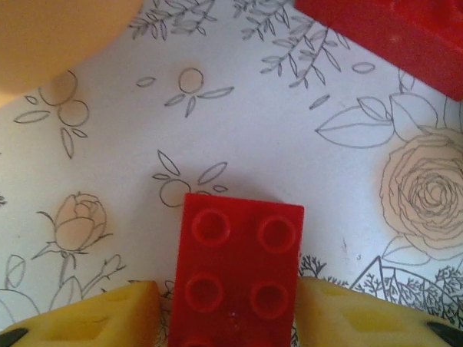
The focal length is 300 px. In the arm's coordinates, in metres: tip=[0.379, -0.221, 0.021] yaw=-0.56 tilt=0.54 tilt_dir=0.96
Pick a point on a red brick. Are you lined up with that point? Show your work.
Red brick: pixel (237, 268)
Spot straight below the gripper: (225, 294)
Gap right in the picture: about 0.003 m
Gap up in the picture: about 0.012 m
Picture right, in the arm's axes = (cos(yaw), sin(yaw)) = (cos(-0.56), sin(-0.56)) = (0.847, -0.531)
Picture up, in the arm's axes = (-sin(yaw), cos(yaw)) = (0.531, 0.847)
Move = gap right * picture right + gap up * picture up = 0.003 * (0.847, -0.531) + 0.012 * (0.531, 0.847) = (0.009, 0.009) m
New position = tip + move = (0.379, -0.221) + (0.009, 0.009) = (0.388, -0.212) m
Distance to move = sqrt(0.009^2 + 0.009^2) = 0.013 m
Lined up (within 0.02 m)? 0.013 < 0.02, so yes
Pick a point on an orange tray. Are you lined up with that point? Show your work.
Orange tray: pixel (41, 39)
Spot straight below the gripper: (225, 294)
Gap right in the picture: about -0.043 m
Gap up in the picture: about 0.067 m
Picture right, in the arm's axes = (cos(yaw), sin(yaw)) = (cos(-0.56), sin(-0.56)) = (0.847, -0.531)
Picture up, in the arm's axes = (-sin(yaw), cos(yaw)) = (0.531, 0.847)
Move = gap right * picture right + gap up * picture up = -0.043 * (0.847, -0.531) + 0.067 * (0.531, 0.847) = (-0.001, 0.080) m
New position = tip + move = (0.379, -0.221) + (-0.001, 0.080) = (0.378, -0.141) m
Distance to move = sqrt((-0.001)^2 + 0.080^2) = 0.080 m
Lined up (within 0.02 m)? 0.080 >= 0.02, so no
